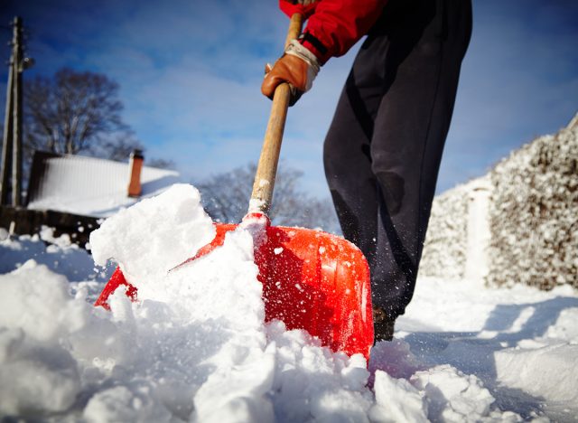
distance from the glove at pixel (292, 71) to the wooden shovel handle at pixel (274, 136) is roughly 23.6 cm
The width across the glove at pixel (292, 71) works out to 13.6 cm.
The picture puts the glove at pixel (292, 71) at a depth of 127.3 cm.
